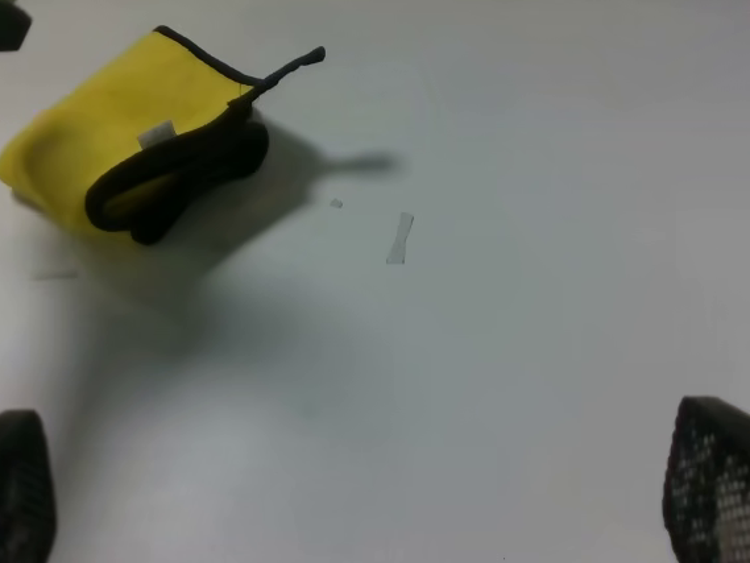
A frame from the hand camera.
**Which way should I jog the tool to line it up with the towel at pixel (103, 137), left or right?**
Easy: left.

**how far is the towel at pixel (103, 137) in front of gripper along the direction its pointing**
About 0.349 m.

